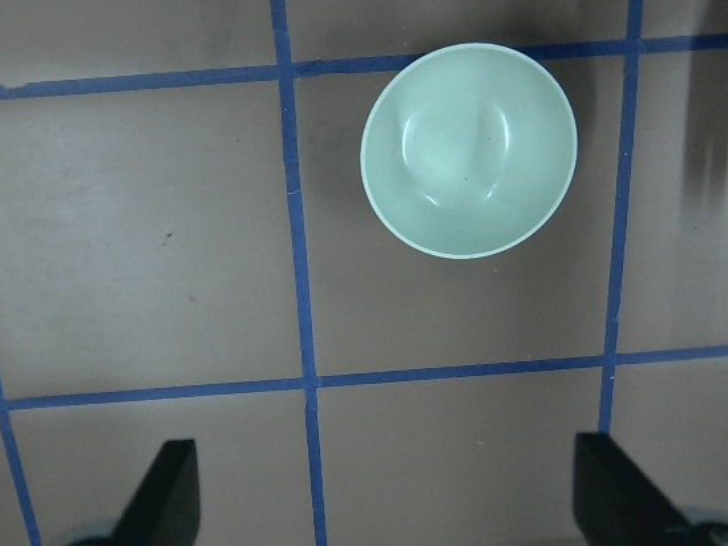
How far forward until the jaws are level with the green bowl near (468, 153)? No need to be exact. Answer: 288 mm
Operator question: how far should I jog the arm left/right and up/down to center on the green bowl? No need to be exact. Answer: 81 mm to the right; 79 mm up
